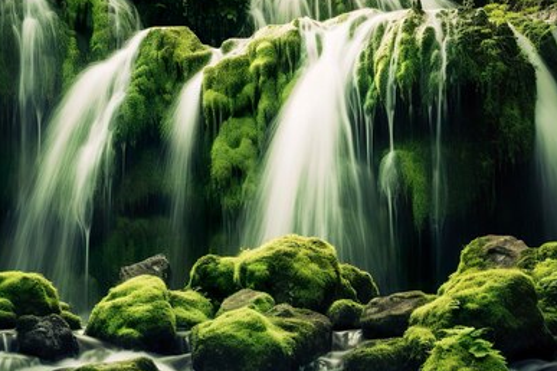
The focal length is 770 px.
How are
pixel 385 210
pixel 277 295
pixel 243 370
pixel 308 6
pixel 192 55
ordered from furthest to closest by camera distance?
pixel 308 6 > pixel 192 55 > pixel 385 210 > pixel 277 295 > pixel 243 370

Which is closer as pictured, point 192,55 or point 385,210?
point 385,210

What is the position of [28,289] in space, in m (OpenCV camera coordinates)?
(-3.40, 1.42, 10.24)

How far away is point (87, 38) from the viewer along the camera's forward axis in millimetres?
16958

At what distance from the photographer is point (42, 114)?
15.9m

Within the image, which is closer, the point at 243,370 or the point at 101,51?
the point at 243,370

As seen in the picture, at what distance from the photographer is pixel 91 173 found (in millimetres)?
14444

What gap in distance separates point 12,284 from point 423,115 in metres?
7.19

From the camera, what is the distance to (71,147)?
15.0m

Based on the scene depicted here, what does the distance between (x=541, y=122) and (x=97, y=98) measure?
871cm

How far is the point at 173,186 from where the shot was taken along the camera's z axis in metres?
14.3

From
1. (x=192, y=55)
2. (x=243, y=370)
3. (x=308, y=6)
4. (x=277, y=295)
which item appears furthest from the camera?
(x=308, y=6)

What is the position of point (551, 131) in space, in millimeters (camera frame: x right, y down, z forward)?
(5153, -1021, 15054)

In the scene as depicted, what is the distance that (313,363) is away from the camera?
27.6ft

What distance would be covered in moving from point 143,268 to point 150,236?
2586mm

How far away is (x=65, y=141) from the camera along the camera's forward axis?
15.1m

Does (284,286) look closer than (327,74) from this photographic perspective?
Yes

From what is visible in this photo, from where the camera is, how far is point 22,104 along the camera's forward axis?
1588cm

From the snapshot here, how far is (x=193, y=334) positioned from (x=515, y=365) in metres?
3.46

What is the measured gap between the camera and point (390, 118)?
13401mm

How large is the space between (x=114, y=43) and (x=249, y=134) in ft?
15.7

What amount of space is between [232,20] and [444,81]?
719cm

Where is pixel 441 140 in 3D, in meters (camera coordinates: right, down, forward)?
(2.71, -0.76, 13.15)
